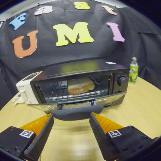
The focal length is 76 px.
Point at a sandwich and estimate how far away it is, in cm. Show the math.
Position in the image: (80, 86)
Opposite edges: (67, 88), (93, 83)
Size in pixels = sqrt((93 - 67)**2 + (88 - 83)**2) = 26 px
Real size ~ 11.5 cm
Distance = focal length * real size / size in pixels = 76 * 11.5 / 26 = 33.6 cm
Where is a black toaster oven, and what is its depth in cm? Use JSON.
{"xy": [84, 69], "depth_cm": 24.2}
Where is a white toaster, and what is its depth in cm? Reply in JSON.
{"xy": [26, 89], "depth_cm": 32.1}
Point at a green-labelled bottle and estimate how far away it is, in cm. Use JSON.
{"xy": [135, 72], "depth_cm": 33.9}
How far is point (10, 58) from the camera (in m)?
0.543
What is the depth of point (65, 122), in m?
0.256
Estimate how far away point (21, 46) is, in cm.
52.9
